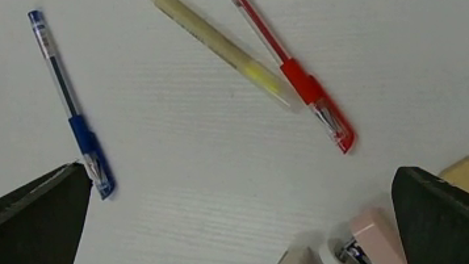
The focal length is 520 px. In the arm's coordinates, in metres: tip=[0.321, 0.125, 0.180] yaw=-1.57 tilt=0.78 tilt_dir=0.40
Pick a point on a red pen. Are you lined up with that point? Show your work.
Red pen: at (304, 83)
Going straight down, the gripper lands at: (346, 98)
Error right in the image ~ -0.025 m
Error up in the image ~ 0.009 m
Image right, in the arm's axes = (cos(yaw), sin(yaw)) = (cos(-1.57), sin(-1.57)) = (0.001, -1.000)
Image up, in the arm's axes = (-sin(yaw), cos(yaw)) = (1.000, 0.001)
Move = error right * image right + error up * image up = -0.025 * (0.001, -1.000) + 0.009 * (1.000, 0.001) = (0.009, 0.025) m
Target = tip + move = (0.321, 0.125) + (0.009, 0.025) = (0.330, 0.150) m
Distance to move = sqrt(0.009**2 + 0.025**2) = 0.027 m
Lined up (within 0.02 m)? 0.027 >= 0.02, so no
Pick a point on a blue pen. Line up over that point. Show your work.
Blue pen: at (100, 172)
Going straight down, the gripper lands at: (346, 98)
Error right in the image ~ -0.177 m
Error up in the image ~ -0.062 m
Image right, in the arm's axes = (cos(yaw), sin(yaw)) = (cos(-1.57), sin(-1.57)) = (0.001, -1.000)
Image up, in the arm's axes = (-sin(yaw), cos(yaw)) = (1.000, 0.001)
Move = error right * image right + error up * image up = -0.177 * (0.001, -1.000) + (-0.062) * (1.000, 0.001) = (-0.062, 0.177) m
Target = tip + move = (0.321, 0.125) + (-0.062, 0.177) = (0.259, 0.302) m
Distance to move = sqrt((-0.062)**2 + 0.177**2) = 0.188 m
Lined up before the move (within 0.02 m)? 0.188 >= 0.02, so no
